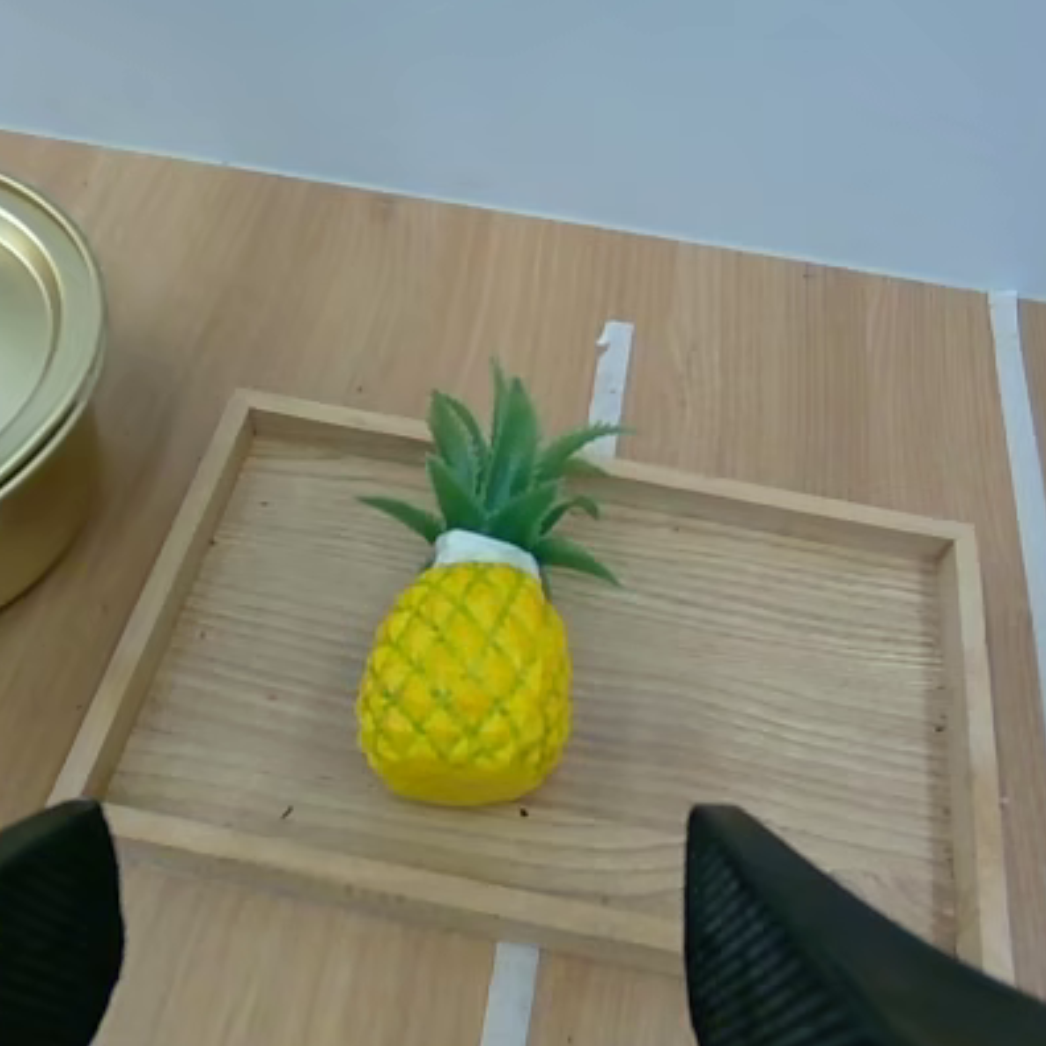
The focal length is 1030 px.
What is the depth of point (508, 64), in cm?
40.0
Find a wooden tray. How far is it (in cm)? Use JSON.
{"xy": [783, 666], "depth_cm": 32.9}
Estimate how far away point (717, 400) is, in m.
0.402
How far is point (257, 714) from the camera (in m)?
0.309
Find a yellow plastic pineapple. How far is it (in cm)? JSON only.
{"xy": [466, 680], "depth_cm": 25.6}
